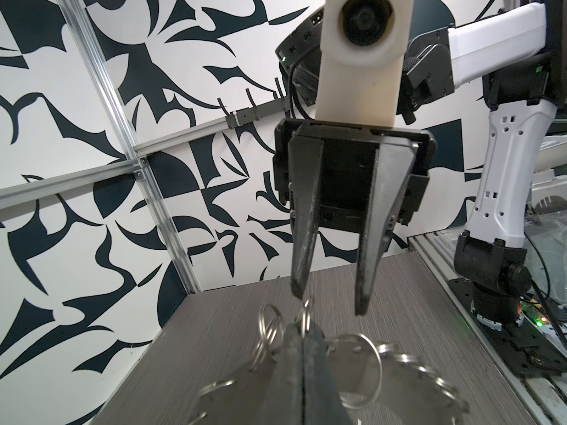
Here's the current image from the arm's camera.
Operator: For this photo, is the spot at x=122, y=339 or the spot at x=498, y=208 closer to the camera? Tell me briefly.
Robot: The spot at x=498, y=208 is nearer the lens.
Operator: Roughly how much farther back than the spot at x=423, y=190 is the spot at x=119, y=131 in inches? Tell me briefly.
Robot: 21.6 inches farther.
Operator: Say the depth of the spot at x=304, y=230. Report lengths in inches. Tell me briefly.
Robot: Roughly 4.3 inches.
